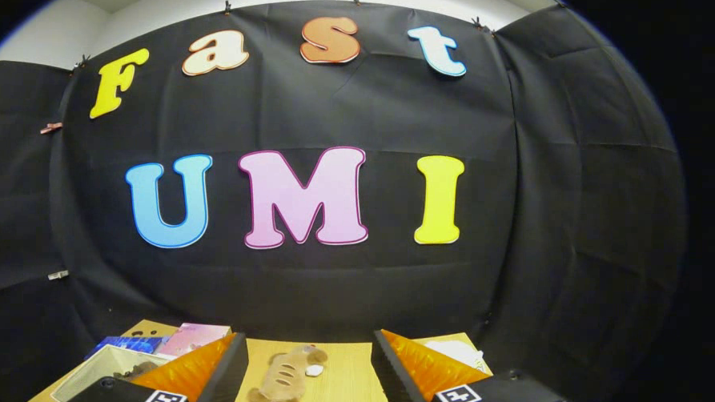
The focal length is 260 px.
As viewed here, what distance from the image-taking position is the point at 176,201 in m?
0.68

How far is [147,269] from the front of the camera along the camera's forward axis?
0.68 metres

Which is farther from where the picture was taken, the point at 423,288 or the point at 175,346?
the point at 423,288

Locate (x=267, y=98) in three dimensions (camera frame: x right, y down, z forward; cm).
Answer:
(-25.4, -36.3, 70.2)

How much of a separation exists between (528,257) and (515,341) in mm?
361

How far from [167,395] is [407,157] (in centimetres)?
78.5

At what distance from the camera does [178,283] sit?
69.2 cm

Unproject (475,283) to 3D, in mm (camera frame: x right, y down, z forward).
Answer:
(440, 318, 839)

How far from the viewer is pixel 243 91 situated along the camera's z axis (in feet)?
2.27

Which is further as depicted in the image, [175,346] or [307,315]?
[307,315]

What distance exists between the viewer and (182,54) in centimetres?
64.3

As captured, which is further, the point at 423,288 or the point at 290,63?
the point at 423,288

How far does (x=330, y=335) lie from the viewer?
762 millimetres

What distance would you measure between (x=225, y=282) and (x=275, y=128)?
1.857ft

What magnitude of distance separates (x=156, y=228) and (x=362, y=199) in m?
0.67

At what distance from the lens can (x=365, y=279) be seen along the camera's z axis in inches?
30.30

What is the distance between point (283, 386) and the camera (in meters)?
0.40

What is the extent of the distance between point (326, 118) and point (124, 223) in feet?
2.64

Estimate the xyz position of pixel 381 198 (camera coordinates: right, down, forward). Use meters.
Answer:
(0.070, -0.008, 0.764)

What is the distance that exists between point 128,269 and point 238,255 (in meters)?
0.49

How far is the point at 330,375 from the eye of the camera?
1.684 ft
